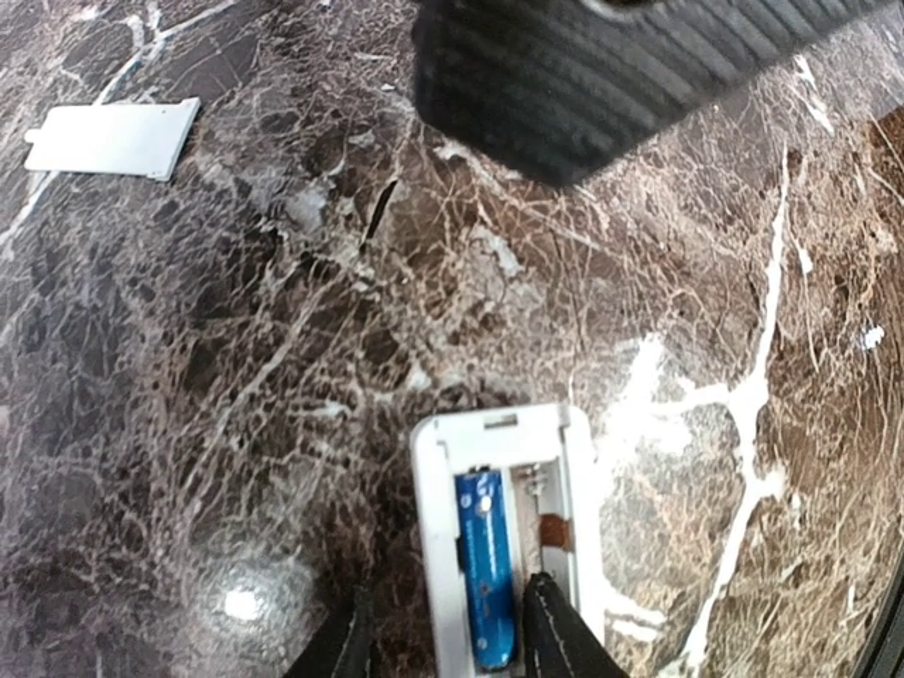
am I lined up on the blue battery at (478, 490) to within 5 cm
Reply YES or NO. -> YES
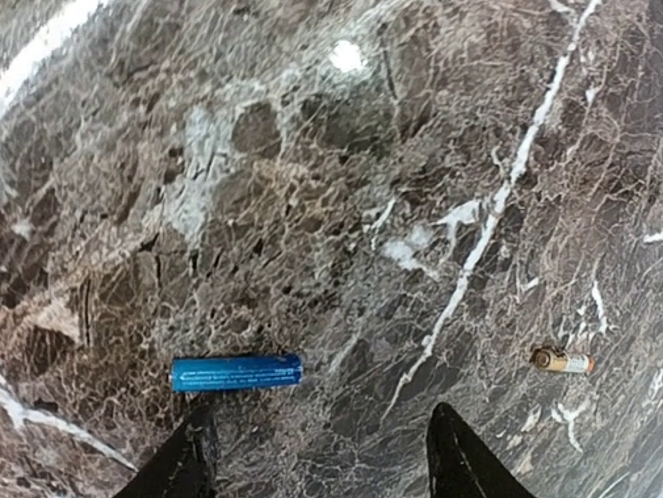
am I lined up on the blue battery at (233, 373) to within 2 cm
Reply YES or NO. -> NO
